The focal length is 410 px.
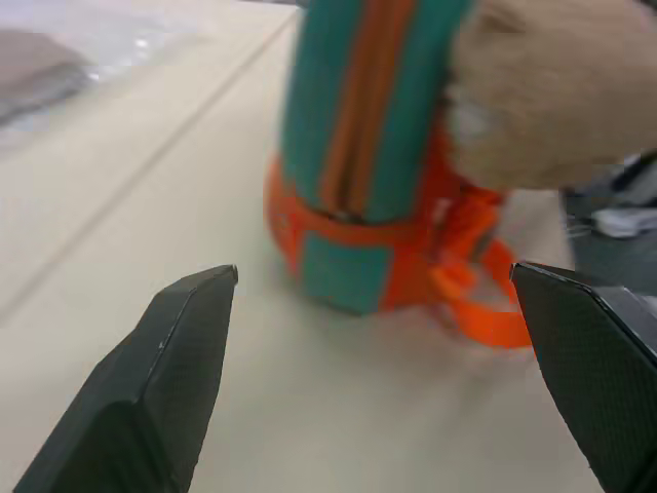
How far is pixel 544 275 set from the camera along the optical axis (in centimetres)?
8.8

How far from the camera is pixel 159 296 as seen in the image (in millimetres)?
77

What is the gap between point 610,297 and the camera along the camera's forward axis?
0.232 feet

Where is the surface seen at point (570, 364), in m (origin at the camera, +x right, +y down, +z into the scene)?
(0.047, 0.022, 0.077)

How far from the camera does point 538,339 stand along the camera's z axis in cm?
9.2

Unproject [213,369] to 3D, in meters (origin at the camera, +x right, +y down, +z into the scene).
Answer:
(-0.023, 0.025, 0.082)

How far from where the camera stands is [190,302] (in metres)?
0.07

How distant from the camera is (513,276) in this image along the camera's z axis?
0.342 ft

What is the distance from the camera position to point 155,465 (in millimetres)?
61

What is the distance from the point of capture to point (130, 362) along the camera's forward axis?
61 mm

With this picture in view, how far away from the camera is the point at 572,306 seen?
7.7 cm

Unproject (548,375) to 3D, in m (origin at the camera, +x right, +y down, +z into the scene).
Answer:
(0.047, 0.027, 0.086)

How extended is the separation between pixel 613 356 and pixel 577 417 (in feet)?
0.06

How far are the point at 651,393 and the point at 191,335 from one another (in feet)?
0.24
